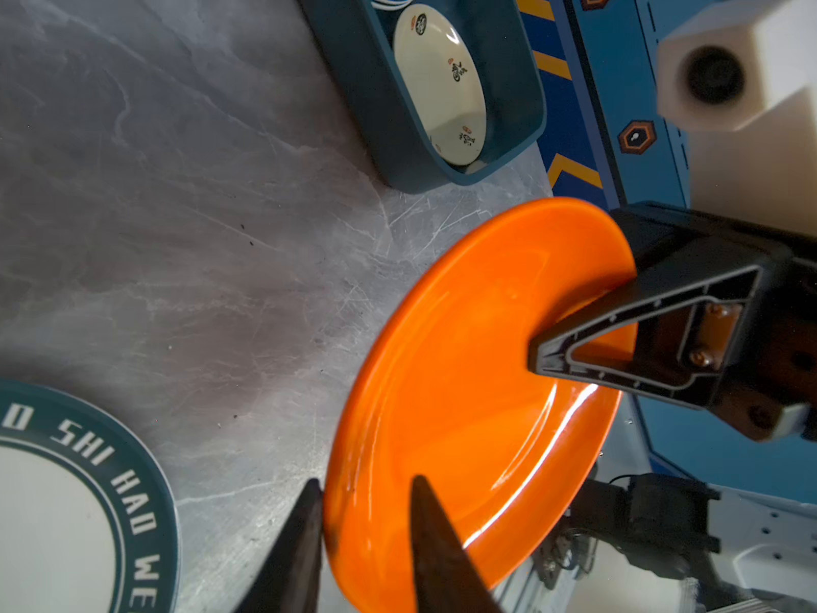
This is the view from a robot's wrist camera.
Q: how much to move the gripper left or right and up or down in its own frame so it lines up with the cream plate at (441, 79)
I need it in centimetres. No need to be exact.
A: 8 centimetres right, 12 centimetres up.
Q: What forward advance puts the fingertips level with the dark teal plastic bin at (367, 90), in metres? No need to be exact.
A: 0.24 metres.
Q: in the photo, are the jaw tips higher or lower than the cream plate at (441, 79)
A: Lower.
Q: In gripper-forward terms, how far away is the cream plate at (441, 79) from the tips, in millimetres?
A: 379 millimetres.
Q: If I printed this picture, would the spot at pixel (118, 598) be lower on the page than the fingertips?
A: Yes.
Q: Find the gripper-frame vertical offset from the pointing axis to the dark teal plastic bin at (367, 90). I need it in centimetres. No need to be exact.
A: 10 centimetres up.
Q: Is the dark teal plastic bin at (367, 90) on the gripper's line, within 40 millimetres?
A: No.
